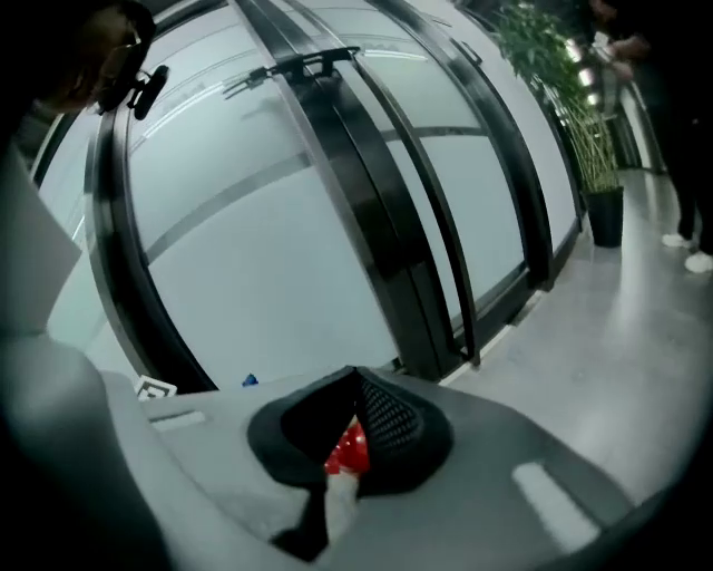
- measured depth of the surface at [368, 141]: 39.2 centimetres
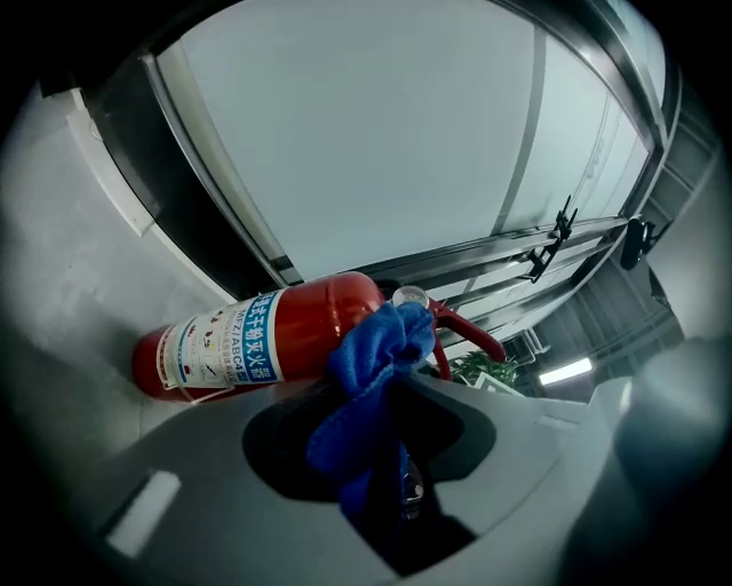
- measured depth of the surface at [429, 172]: 29.8 centimetres
